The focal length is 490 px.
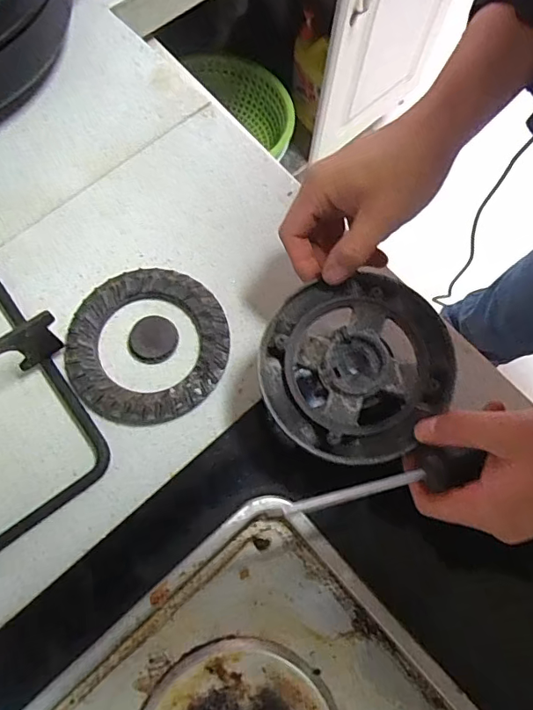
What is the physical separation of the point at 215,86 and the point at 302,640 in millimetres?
1121

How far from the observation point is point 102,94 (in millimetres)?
465

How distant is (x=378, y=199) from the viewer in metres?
0.296

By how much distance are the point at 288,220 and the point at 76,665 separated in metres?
0.317

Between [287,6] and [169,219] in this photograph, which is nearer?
[169,219]

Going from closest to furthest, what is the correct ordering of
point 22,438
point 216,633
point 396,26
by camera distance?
1. point 216,633
2. point 22,438
3. point 396,26

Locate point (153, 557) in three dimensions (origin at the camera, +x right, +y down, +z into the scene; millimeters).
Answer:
(-77, 138, 335)

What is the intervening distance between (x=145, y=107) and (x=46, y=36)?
9.4cm

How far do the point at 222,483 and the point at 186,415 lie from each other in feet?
0.199

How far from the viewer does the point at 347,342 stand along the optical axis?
1.058 feet

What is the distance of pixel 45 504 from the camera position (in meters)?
0.342

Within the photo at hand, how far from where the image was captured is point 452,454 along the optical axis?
0.285 m

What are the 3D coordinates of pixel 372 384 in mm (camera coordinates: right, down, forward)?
(67, 19, 311)

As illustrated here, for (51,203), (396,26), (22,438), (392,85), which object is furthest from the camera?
(392,85)

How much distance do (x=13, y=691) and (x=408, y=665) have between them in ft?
0.832

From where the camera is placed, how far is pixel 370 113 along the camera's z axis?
1.228 meters

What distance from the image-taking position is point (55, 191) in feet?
1.401

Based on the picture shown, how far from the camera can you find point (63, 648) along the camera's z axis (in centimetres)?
31.6

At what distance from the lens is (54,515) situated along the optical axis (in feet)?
1.143

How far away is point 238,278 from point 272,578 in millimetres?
233

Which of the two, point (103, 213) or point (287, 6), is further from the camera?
point (287, 6)

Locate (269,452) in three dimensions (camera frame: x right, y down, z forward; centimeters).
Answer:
(0.2, 7.2, 36.2)

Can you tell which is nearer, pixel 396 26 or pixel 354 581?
pixel 354 581
